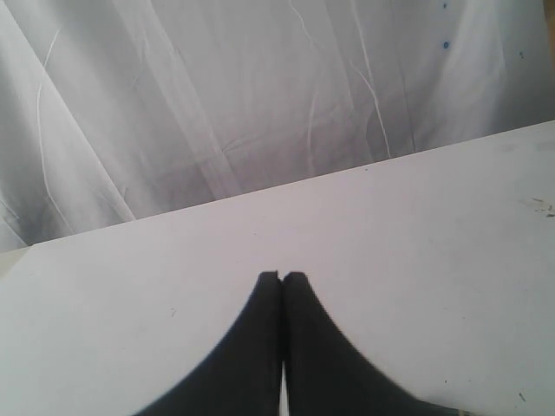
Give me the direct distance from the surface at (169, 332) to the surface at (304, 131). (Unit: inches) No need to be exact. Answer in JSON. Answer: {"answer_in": 18}
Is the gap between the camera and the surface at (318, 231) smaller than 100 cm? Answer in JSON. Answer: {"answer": true}
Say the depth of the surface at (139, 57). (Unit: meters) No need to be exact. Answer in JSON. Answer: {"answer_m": 0.78}
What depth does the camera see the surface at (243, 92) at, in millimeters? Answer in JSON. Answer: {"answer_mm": 799}
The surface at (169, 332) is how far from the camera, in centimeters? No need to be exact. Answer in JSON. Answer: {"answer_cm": 51}
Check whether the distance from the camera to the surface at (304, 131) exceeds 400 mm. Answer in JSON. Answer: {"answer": true}
